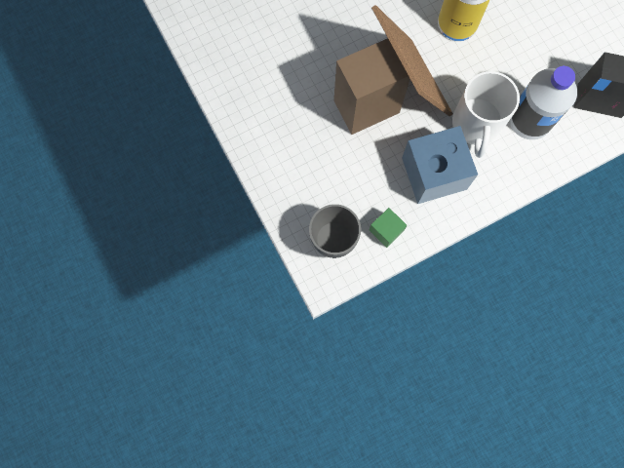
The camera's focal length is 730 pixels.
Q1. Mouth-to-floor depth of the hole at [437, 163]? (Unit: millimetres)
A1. 17

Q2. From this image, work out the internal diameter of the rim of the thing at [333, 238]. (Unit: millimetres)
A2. 69

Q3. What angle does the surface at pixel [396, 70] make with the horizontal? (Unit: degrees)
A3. 0

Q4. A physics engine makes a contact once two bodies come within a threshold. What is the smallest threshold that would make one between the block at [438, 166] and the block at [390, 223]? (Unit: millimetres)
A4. 45

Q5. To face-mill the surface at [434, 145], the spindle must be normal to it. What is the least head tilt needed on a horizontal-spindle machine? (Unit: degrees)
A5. 90

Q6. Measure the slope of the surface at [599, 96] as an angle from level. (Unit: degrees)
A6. 90

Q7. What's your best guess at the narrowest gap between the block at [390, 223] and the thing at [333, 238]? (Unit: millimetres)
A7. 21

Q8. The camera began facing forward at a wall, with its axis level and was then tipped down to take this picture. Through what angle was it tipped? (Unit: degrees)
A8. 77

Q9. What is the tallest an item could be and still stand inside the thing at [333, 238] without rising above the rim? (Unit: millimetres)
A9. 66

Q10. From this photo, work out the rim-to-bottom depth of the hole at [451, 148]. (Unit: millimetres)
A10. 4

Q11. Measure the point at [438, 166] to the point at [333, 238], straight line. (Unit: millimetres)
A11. 189

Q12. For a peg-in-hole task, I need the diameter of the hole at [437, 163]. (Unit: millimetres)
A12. 28

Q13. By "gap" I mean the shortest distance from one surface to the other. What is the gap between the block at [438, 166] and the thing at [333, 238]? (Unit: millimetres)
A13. 105

